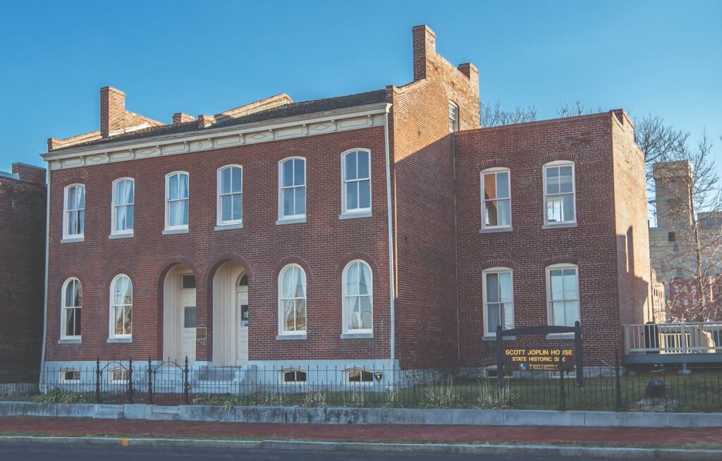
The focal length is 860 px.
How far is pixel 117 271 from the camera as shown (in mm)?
30438

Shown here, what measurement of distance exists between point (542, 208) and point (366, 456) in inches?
604

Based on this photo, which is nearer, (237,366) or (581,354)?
(581,354)

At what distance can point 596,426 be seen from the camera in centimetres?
1847

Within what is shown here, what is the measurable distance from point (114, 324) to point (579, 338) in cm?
1685

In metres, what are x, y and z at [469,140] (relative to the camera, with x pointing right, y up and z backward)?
(3.84, 3.19, -30.41)

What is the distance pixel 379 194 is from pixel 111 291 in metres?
10.9

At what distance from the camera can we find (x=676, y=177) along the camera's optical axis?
4391 centimetres

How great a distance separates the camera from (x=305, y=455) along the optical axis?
1625 cm

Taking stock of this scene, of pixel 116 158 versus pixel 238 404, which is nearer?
pixel 238 404

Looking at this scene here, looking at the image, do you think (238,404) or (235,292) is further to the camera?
(235,292)

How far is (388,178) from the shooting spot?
26.0m

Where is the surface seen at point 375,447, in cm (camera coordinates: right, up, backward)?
(28, -426, -1677)

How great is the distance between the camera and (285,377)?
27.3 meters

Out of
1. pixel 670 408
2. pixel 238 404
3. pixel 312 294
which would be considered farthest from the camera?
pixel 312 294

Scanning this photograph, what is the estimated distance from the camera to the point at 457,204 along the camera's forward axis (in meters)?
30.4

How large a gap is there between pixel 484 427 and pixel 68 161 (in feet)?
65.7

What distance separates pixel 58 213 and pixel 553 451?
22632mm

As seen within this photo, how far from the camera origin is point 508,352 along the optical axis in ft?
72.0

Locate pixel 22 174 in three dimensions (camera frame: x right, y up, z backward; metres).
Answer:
(-13.51, 2.24, -34.22)

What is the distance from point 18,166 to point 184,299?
9.56 meters

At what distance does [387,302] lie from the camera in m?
25.8

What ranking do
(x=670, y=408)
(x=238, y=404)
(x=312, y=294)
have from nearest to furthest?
(x=670, y=408) < (x=238, y=404) < (x=312, y=294)
